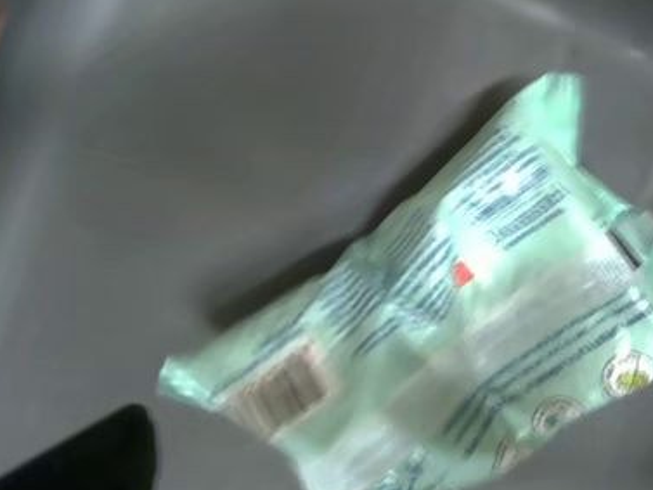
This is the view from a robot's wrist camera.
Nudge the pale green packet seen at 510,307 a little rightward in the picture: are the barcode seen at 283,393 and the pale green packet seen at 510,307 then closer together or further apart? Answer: further apart
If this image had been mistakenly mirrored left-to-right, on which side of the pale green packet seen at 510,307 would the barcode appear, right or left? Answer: right
